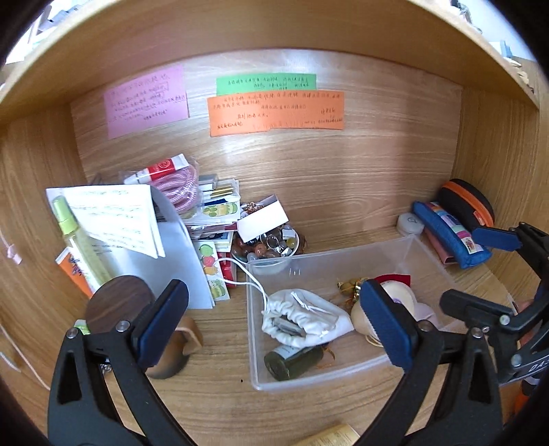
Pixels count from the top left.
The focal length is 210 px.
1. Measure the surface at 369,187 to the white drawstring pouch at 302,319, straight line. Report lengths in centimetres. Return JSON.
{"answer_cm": 28.8}
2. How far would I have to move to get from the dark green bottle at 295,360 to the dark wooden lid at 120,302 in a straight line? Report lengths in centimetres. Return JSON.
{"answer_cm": 18.2}
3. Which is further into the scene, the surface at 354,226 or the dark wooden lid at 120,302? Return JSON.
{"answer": "surface at 354,226"}
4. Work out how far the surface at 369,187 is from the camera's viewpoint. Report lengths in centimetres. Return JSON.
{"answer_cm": 36.8}
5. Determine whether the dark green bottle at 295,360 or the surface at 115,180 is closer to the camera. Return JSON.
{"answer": "dark green bottle at 295,360"}
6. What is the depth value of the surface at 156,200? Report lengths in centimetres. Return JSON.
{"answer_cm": 17.8}
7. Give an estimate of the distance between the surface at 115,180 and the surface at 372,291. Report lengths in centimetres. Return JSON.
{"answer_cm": 39.4}
